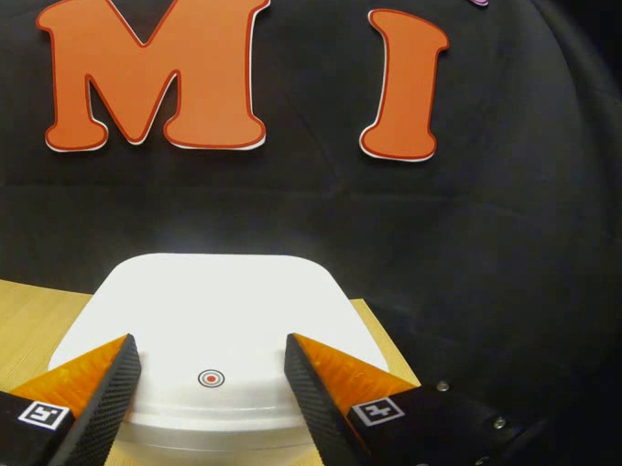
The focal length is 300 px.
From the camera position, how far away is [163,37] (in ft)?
0.85

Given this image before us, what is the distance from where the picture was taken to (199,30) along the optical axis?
0.890 ft

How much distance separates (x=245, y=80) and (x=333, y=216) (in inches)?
10.86

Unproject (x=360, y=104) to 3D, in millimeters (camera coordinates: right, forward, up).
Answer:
(87, 394, 205)

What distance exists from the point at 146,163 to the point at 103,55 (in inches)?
7.60

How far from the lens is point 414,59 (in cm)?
37.2

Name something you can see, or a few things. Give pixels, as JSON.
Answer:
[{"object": "lid", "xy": [218, 309]}]

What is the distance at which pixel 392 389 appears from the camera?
9.9cm

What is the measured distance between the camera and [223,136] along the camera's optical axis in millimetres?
362

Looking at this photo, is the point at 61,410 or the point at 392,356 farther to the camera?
the point at 392,356

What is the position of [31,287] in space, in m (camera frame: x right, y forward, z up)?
(-0.609, 0.431, -0.159)

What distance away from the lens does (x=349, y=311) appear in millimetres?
225

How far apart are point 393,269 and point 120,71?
2.058 feet

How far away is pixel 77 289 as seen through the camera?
470 mm

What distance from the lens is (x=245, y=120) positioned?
14.07 inches

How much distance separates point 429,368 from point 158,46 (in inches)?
38.69

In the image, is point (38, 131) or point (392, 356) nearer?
point (38, 131)

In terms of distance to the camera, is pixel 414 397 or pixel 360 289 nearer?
pixel 414 397
